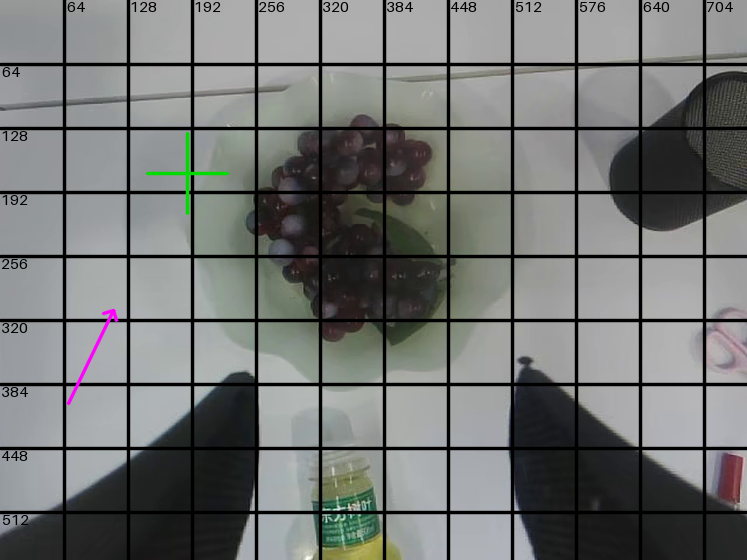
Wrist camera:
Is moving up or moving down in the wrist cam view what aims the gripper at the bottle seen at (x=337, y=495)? down
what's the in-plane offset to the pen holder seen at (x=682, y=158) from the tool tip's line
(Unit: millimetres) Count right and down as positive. (192, -2)
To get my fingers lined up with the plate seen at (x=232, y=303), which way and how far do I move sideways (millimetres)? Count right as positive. -96
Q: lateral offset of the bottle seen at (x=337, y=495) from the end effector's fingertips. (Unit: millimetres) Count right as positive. -25
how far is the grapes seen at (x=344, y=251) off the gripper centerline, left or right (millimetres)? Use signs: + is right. -23
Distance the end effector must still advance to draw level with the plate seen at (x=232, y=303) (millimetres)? 239
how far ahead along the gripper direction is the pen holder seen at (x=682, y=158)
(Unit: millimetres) 266
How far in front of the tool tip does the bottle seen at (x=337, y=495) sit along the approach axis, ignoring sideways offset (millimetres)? 178
